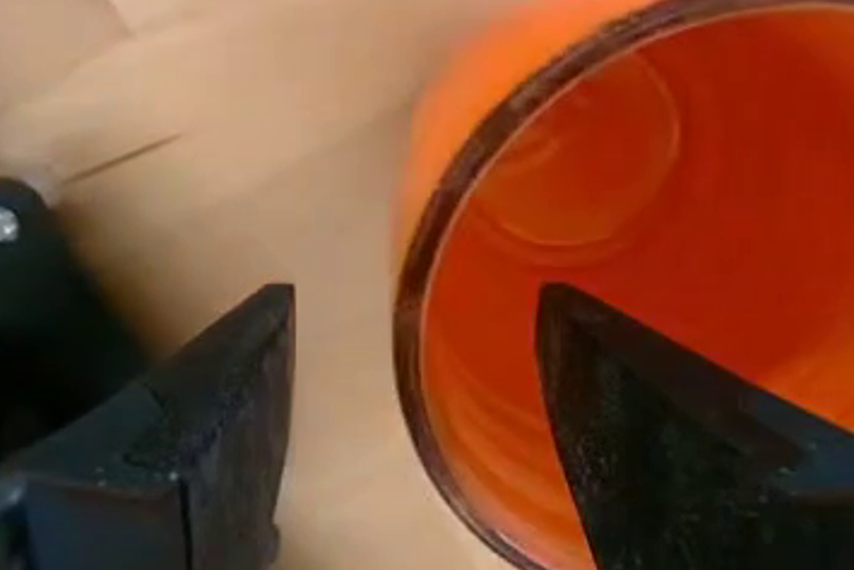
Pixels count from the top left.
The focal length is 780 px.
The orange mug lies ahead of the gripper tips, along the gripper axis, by 6 cm.
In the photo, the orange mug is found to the right of the gripper.
